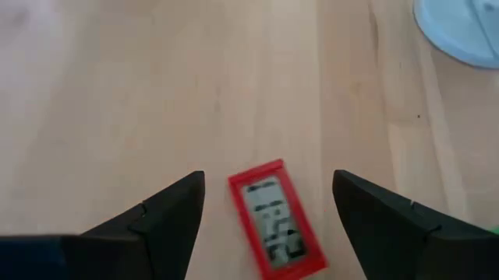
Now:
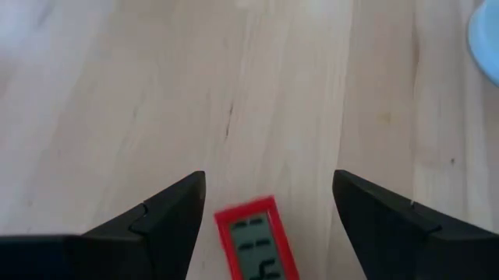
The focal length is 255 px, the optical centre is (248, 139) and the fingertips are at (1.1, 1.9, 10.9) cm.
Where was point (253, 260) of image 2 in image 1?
[269, 220]
